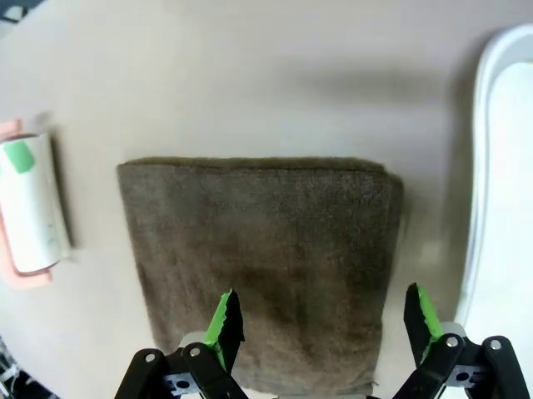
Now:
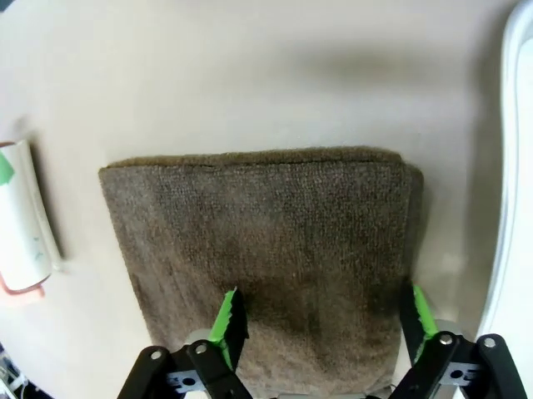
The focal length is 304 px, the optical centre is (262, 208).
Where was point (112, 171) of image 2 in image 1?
[129, 168]
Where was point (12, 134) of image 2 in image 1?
[35, 127]
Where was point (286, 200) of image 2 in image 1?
[281, 201]
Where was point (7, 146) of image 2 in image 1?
[30, 138]
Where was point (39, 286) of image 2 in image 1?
[47, 270]
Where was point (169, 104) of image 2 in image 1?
[185, 111]
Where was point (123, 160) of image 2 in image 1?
[140, 159]
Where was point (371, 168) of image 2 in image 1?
[356, 176]
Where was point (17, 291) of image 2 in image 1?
[25, 273]
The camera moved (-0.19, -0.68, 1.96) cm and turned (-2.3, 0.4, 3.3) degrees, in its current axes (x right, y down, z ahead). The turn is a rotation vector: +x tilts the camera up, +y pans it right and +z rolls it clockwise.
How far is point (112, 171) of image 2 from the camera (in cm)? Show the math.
In image 1: (129, 168)
Lens distortion: too large to triangulate
Depth ~ 15.7 cm
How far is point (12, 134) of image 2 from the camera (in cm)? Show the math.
In image 1: (35, 127)
Lens distortion: too large to triangulate
Depth ~ 19.3 cm
